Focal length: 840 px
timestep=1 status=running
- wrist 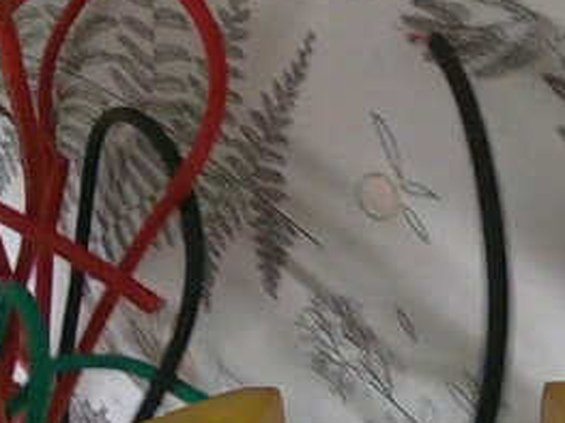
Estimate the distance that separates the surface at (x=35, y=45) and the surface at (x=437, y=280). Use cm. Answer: 12.0
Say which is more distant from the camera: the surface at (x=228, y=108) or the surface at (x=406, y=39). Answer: surface at (x=228, y=108)
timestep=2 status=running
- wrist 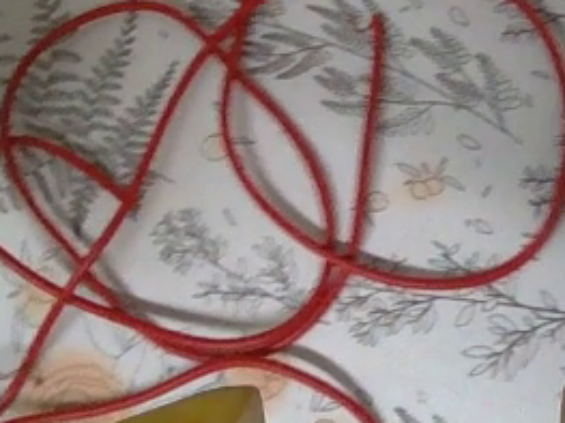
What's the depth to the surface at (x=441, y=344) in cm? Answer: 22.6
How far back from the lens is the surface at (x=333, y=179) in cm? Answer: 24.0
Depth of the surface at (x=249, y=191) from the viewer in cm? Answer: 24.7
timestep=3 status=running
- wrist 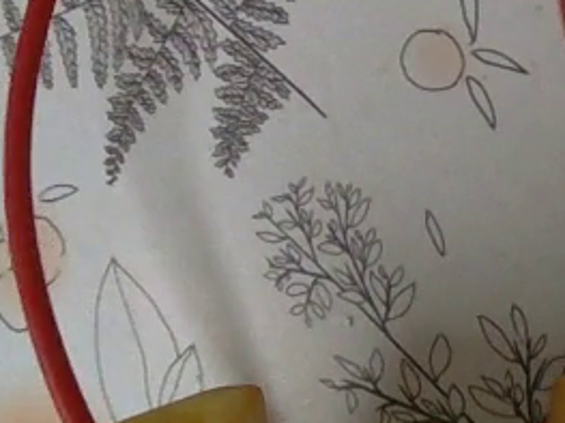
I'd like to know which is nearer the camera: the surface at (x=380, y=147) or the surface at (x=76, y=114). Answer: surface at (x=380, y=147)
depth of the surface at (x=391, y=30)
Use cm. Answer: 10.5
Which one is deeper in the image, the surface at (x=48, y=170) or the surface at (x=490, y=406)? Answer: surface at (x=48, y=170)
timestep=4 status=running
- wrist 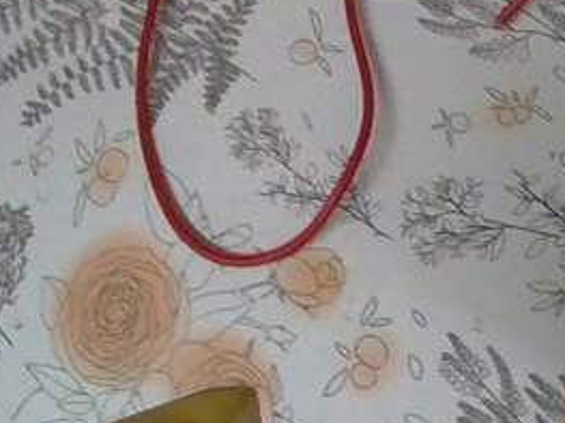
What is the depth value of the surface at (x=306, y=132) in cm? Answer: 23.8
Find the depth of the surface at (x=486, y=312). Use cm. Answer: 21.0
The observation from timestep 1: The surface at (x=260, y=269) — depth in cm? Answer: 16.2
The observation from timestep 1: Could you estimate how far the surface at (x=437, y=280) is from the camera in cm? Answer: 13.4
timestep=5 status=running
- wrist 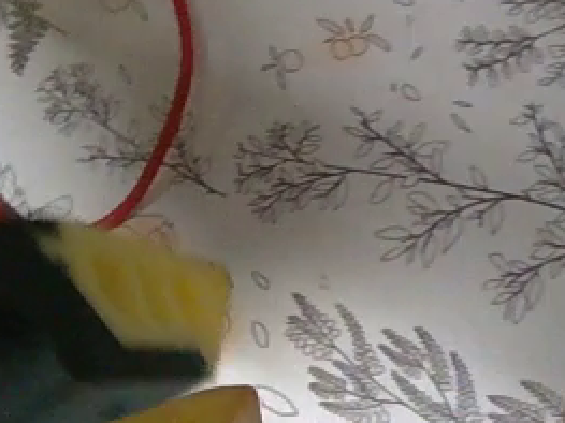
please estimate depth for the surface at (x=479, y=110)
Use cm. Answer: 18.7
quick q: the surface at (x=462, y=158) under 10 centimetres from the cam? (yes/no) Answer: No
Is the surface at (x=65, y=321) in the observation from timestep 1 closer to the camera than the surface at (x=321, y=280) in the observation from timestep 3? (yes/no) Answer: No
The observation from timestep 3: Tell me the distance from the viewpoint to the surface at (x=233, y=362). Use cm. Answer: 11.7
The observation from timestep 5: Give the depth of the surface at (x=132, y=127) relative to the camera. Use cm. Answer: 21.5
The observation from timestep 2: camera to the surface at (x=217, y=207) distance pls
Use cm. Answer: 25.2
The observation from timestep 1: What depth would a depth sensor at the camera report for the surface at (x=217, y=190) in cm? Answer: 16.8
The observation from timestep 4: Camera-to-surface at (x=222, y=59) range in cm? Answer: 25.4
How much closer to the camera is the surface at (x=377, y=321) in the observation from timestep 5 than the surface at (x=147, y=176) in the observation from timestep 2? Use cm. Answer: 7.0
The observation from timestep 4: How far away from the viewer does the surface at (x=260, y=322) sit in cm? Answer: 23.2
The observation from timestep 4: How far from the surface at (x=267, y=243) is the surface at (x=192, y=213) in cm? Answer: 2.5
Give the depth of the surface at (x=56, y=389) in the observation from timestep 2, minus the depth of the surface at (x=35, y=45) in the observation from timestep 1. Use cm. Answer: 5.8
